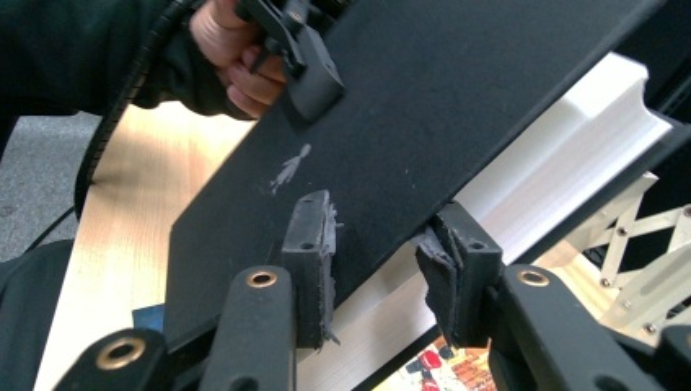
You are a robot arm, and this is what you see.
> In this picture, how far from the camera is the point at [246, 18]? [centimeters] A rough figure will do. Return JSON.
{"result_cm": 22}
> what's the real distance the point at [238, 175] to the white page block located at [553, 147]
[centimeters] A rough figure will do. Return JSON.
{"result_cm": 17}
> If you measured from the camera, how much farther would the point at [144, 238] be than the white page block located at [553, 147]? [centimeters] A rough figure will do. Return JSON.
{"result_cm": 18}
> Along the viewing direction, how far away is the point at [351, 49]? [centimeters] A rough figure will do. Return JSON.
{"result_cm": 19}
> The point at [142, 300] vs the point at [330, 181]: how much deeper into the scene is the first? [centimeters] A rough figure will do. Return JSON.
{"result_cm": 10}
